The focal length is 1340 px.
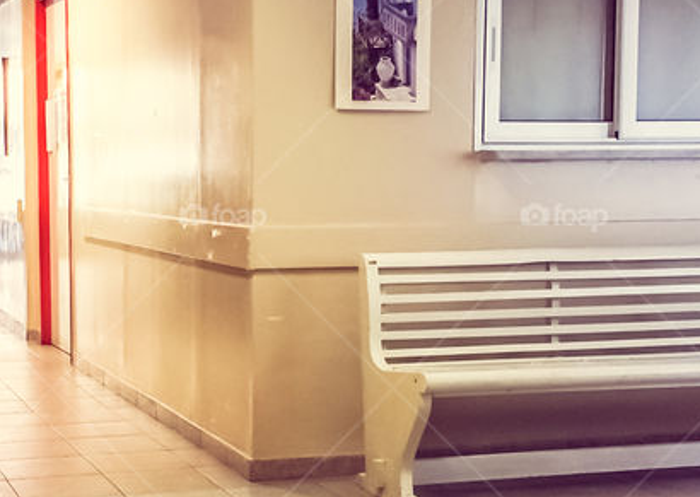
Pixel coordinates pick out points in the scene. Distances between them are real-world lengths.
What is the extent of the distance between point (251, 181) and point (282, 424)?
0.92 metres

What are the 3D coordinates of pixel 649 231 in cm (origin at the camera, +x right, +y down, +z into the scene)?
(118, -7, 552)

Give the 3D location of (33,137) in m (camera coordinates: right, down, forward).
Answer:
(-2.08, -0.73, 8.65)

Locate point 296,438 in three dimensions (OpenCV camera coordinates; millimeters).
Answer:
(-205, 719, 5071)

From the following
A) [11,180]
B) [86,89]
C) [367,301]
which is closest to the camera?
[367,301]

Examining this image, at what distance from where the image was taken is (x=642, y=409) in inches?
218

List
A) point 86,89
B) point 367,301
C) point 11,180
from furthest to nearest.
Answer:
point 11,180 → point 86,89 → point 367,301

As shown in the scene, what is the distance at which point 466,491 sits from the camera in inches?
197

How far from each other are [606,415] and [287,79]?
1864 millimetres

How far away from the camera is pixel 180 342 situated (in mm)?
5803

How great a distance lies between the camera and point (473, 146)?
5.23m

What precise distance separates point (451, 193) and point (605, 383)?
0.93 metres

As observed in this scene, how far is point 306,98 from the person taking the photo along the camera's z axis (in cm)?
501

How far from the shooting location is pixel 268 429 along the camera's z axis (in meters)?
5.03

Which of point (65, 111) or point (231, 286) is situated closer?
point (231, 286)

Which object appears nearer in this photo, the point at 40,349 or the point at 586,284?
the point at 586,284

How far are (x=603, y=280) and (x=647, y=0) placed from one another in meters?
1.13

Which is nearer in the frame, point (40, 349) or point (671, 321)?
point (671, 321)

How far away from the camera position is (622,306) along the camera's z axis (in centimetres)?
533

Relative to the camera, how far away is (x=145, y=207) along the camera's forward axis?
623cm

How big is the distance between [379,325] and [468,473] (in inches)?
24.8

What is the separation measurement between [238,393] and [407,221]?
0.93 m

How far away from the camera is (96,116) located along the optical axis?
7065 mm
